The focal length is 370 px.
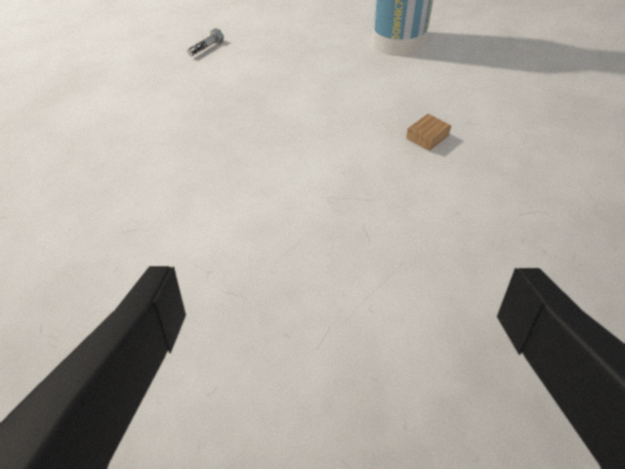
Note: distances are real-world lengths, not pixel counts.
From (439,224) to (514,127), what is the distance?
0.113 metres

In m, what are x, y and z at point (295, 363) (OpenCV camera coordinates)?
(-0.008, 0.064, 0.180)

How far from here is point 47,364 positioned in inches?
7.40

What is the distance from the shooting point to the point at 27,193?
264mm

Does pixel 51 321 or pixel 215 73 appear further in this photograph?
pixel 215 73

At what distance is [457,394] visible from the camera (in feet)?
0.549

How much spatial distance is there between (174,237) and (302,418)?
13.3cm

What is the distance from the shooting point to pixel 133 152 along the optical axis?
28.4 cm

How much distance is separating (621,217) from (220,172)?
0.257m

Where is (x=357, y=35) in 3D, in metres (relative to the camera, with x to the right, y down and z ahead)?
(0.046, -0.201, 0.371)

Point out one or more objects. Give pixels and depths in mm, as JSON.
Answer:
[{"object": "bolt", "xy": [207, 42], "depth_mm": 366}, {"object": "block", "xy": [428, 132], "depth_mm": 259}]

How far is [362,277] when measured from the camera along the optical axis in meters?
0.206

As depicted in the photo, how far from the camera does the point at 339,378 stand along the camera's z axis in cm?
17.5

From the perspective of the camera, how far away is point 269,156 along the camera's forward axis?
0.271m

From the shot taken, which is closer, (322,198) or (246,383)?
(246,383)

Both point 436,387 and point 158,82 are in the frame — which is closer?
point 436,387

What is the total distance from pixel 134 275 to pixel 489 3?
438 millimetres

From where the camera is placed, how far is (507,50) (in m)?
0.336
